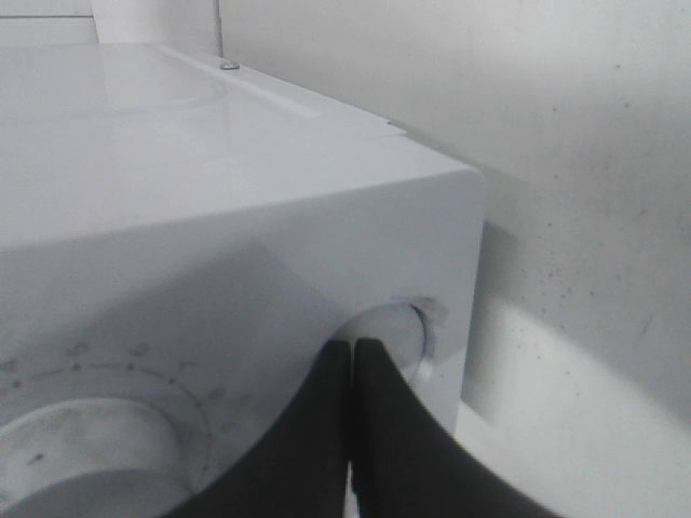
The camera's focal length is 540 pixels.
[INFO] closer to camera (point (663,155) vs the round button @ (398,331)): Point (663,155).
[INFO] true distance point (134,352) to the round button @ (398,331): 5.6 cm.
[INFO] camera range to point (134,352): 9.1 cm.
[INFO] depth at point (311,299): 10.5 cm.
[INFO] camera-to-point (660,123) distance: 10.0 cm.
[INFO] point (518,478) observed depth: 15.5 cm.
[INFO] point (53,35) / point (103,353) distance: 80.0 cm.
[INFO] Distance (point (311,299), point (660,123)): 7.3 cm.
